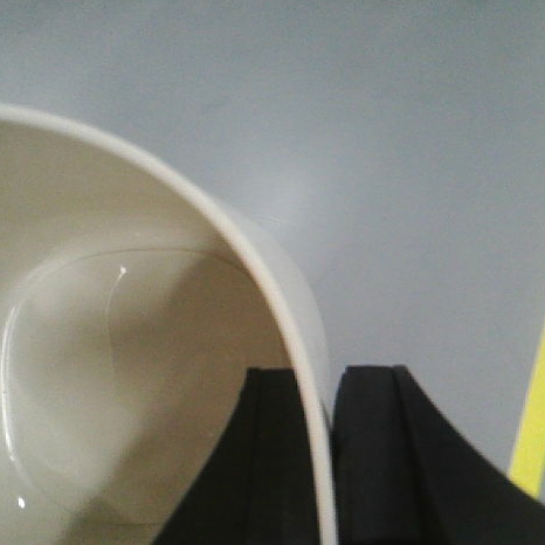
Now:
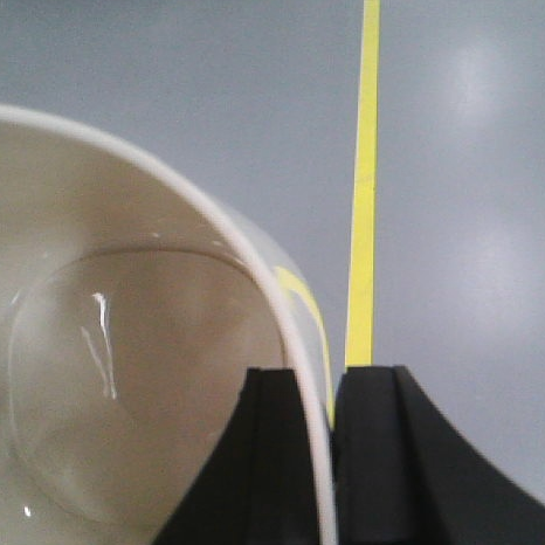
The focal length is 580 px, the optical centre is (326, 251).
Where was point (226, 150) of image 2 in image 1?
[436, 162]
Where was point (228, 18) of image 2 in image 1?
[464, 22]
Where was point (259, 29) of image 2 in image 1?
[494, 41]
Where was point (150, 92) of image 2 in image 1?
[371, 84]
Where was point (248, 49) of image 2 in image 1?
[479, 60]
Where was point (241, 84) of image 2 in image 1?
[464, 96]
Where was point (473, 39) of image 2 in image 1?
out of view
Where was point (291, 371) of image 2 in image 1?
on the gripper
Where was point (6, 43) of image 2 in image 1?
[245, 4]
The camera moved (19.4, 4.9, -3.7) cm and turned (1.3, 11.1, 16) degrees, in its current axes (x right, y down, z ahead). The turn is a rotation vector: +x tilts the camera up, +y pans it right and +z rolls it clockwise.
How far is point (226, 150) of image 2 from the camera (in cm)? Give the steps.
Same point in image 1: (436, 162)
Lens distortion: small
Without the rotation = (436, 162) rotated by (-1.3, -11.1, -16) degrees = (297, 165)
Shift in x = 297 − 226 = 71 px
Pixels from centre = 297 − 326 = -29 px
Depth = (focal length × move right − pixels from centre × move ahead) ÷ shift = (580 × 19.4 − (-29) × (-3.7)) ÷ 71 = (11252 − 107.3) ÷ 71 = 11144.7 ÷ 71 = 157.0 cm
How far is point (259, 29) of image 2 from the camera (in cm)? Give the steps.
Same point in image 1: (494, 41)
Lens distortion: small
Without the rotation = (494, 41) rotated by (-1.3, -11.1, -16) degrees = (318, 39)
Shift in x = 318 − 259 = 59 px
Pixels from centre = 318 − 326 = -8 px
Depth = (focal length × move right − pixels from centre × move ahead) ÷ shift = (580 × 19.4 − (-8) × (-3.7)) ÷ 59 = (11252 − 29.6) ÷ 59 = 11222.4 ÷ 59 = 190.2 cm
